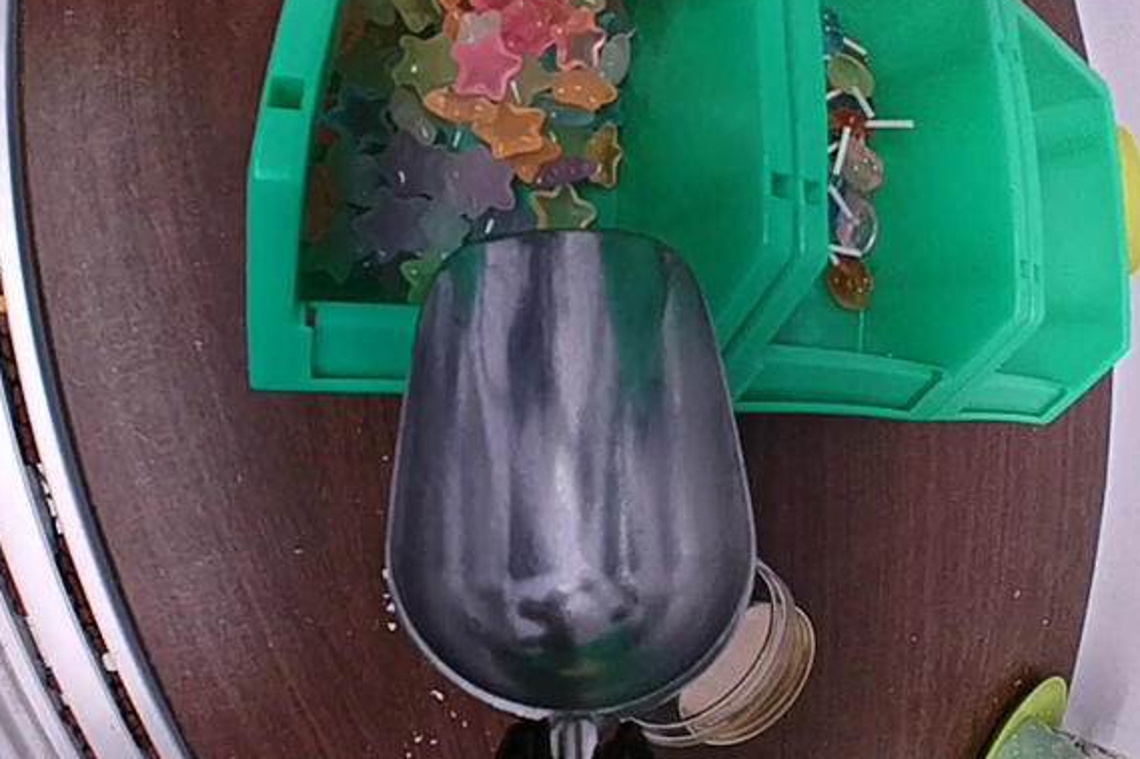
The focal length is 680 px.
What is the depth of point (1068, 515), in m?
0.459
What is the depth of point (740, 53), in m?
0.158
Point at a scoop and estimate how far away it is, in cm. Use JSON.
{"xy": [570, 549], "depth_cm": 8.9}
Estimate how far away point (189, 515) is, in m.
0.221
